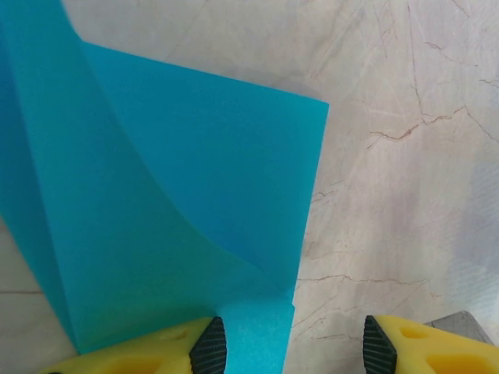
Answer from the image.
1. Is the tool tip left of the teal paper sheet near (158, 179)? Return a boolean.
false
